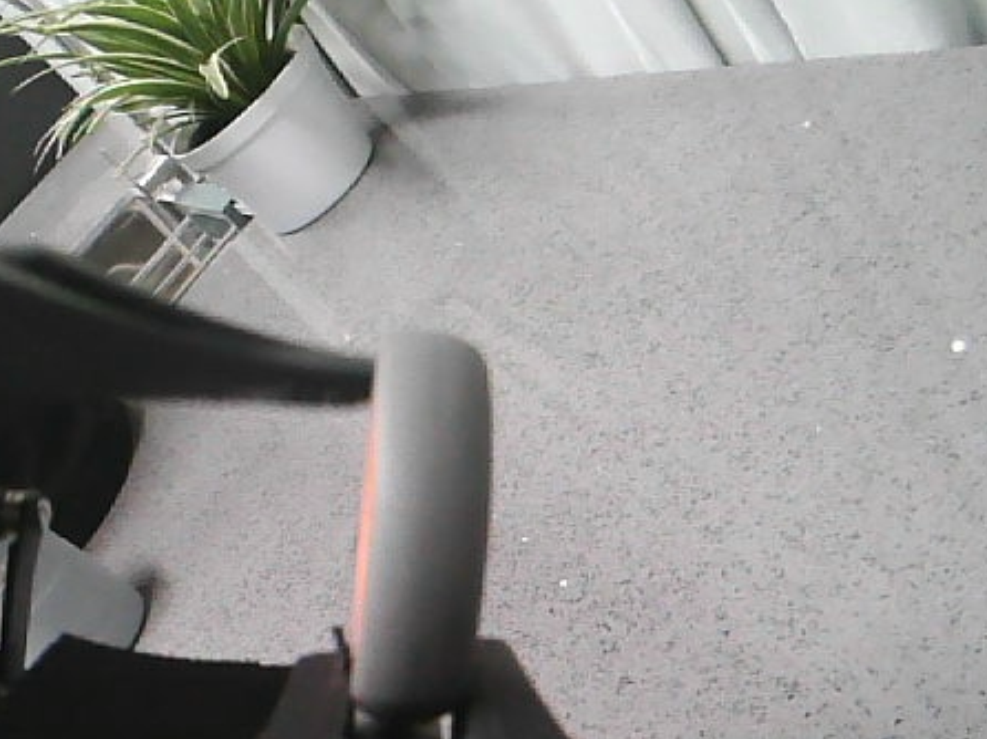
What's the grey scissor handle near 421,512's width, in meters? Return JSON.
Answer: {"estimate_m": 0.011}
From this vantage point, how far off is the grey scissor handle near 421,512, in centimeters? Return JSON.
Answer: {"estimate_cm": 9.4}
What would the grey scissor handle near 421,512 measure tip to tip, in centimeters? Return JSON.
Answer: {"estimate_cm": 3.5}
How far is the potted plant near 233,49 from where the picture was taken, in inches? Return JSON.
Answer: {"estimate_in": 39.7}
